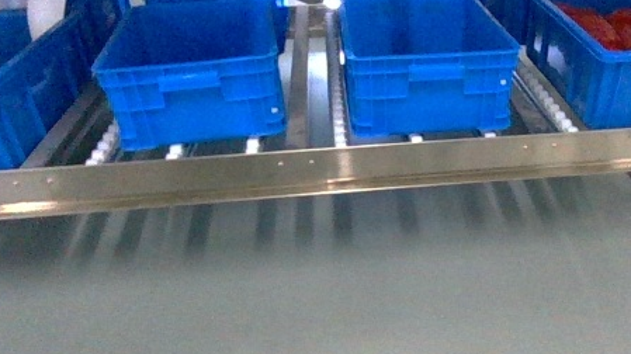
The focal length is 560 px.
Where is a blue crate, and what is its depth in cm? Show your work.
Location: (401, 93)
Opposite edges: (346, 65), (516, 57)
Size in pixels = √((516 - 346)² + (65 - 57)²) = 170 px
True size ≈ 31.4 cm
Depth = focal length · true size / size in pixels = 560 · 31.4 / 170 = 103.4 cm
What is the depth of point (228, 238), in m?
1.382
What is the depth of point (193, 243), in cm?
136.6
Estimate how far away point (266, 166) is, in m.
1.034
